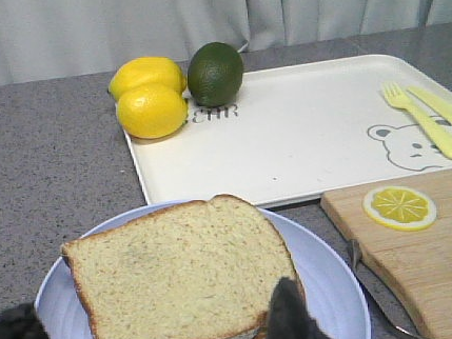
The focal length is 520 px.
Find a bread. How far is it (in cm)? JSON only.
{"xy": [176, 284], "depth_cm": 33.4}
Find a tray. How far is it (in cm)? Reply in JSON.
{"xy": [307, 130], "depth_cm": 57.4}
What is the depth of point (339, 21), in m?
0.770
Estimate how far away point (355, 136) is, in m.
0.557
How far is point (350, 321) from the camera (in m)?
0.344
